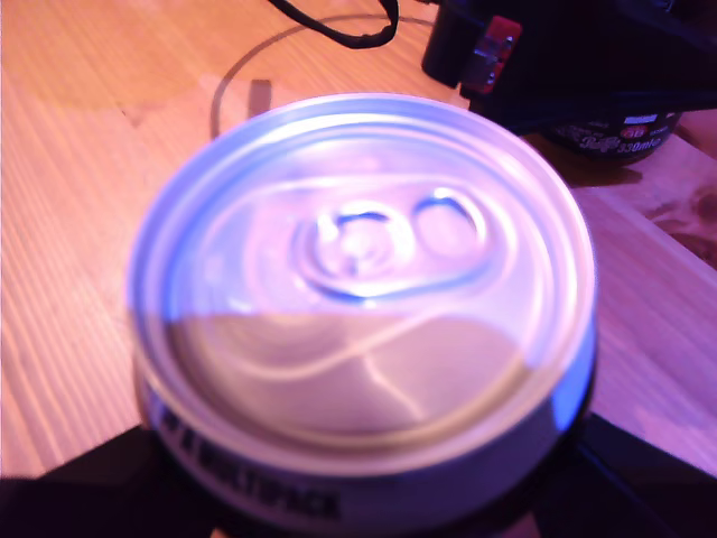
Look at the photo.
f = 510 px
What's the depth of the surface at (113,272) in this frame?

It's about 7.8 inches away.

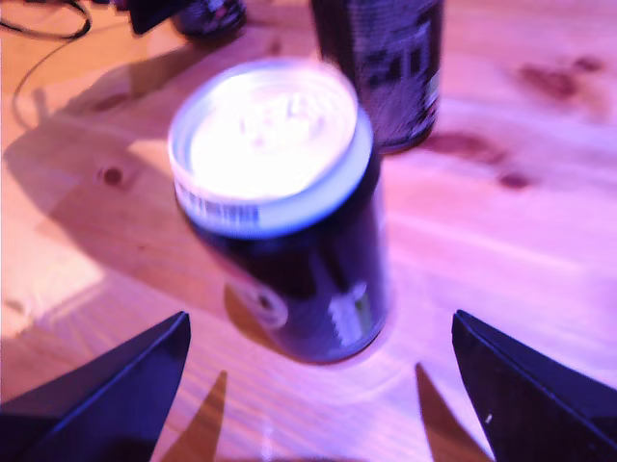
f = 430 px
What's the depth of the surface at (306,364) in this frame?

It's about 7.7 inches away.

